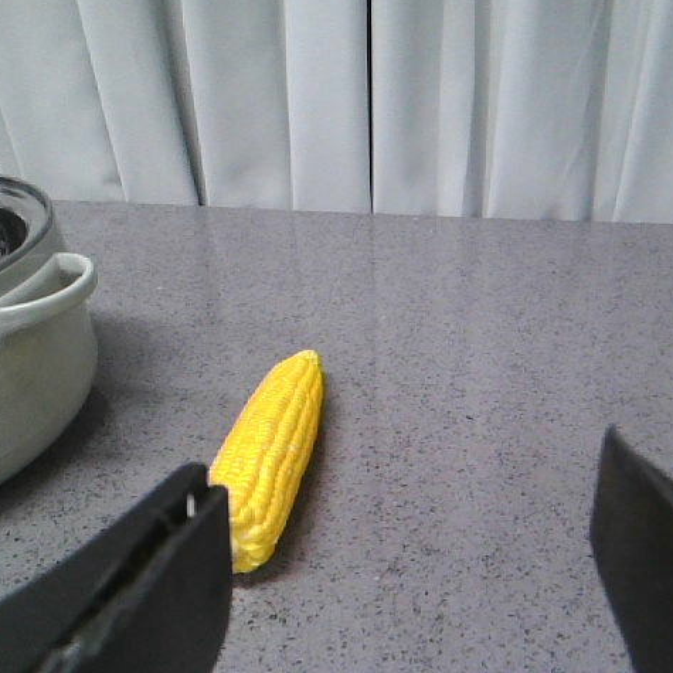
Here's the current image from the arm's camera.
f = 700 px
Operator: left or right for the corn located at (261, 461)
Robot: Left.
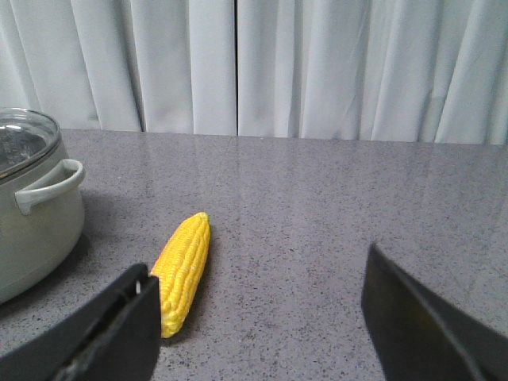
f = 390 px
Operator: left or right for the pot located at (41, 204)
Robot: Left.
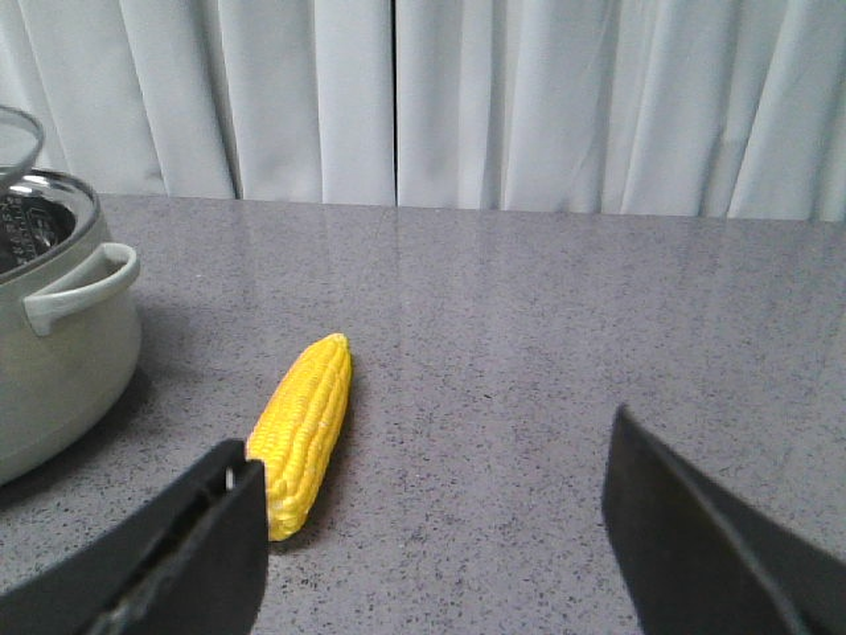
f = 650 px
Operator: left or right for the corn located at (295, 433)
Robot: Left.
